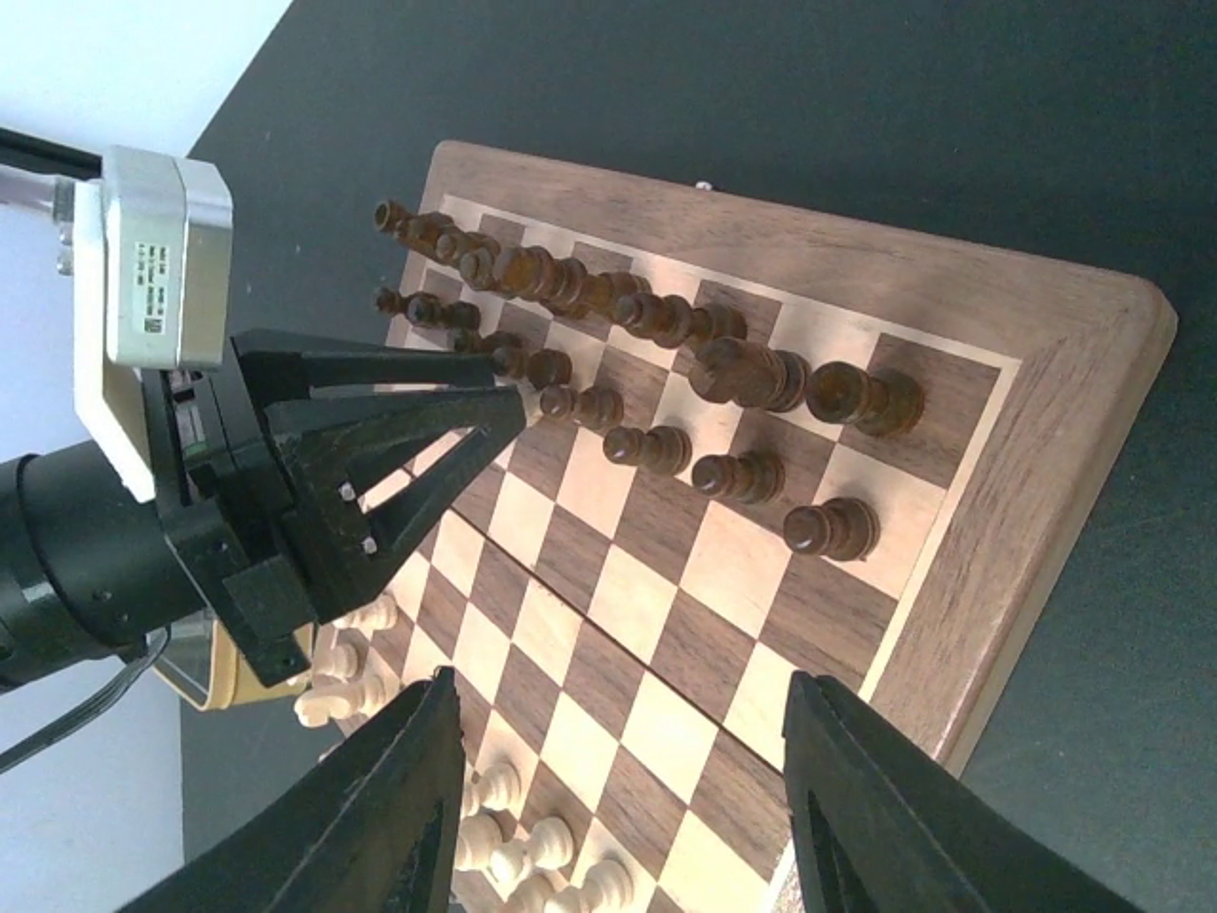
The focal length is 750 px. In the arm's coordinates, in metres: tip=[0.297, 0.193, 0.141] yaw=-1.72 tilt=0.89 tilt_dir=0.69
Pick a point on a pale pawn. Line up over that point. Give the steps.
Pale pawn: at (480, 835)
Where the gripper would land: (935, 629)
Gap right in the picture ≈ -0.167 m
Gap up in the picture ≈ -0.090 m
Picture right, in the arm's axes = (cos(yaw), sin(yaw)) = (cos(-1.72), sin(-1.72)) = (-0.149, -0.989)
Picture up, in the arm's axes = (-sin(yaw), cos(yaw)) = (0.989, -0.149)
Move = gap right × picture right + gap up × picture up = -0.167 × (-0.149, -0.989) + (-0.090) × (0.989, -0.149) = (-0.064, 0.179) m
New position = tip + move = (0.297, 0.193) + (-0.064, 0.179) = (0.233, 0.372) m
Length of the move = √((-0.064)² + 0.179²) = 0.190 m
Lined up before the move (within 0.02 m)? 0.190 ≥ 0.02, so no
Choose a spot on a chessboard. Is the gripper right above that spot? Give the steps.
Chessboard: at (622, 619)
Where the gripper would land: (935, 629)
Gap right in the picture ≈ -0.099 m
Gap up in the picture ≈ -0.005 m
Picture right, in the arm's axes = (cos(yaw), sin(yaw)) = (cos(-1.72), sin(-1.72)) = (-0.149, -0.989)
Picture up, in the arm's axes = (-sin(yaw), cos(yaw)) = (0.989, -0.149)
Move = gap right × picture right + gap up × picture up = -0.099 × (-0.149, -0.989) + (-0.005) × (0.989, -0.149) = (0.010, 0.099) m
New position = tip + move = (0.297, 0.193) + (0.010, 0.099) = (0.307, 0.292) m
Length of the move = √(0.010² + 0.099²) = 0.100 m
Lined up (within 0.02 m)? 0.100 ≥ 0.02, so no
